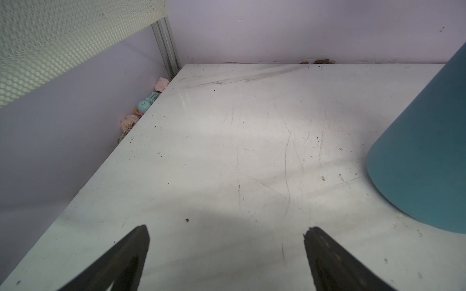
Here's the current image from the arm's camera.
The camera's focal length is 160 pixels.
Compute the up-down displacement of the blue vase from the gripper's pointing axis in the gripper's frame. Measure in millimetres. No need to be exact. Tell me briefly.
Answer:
Shift 24 millimetres up to line up.
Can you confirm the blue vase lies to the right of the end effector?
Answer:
yes
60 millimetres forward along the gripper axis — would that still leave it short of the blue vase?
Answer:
no
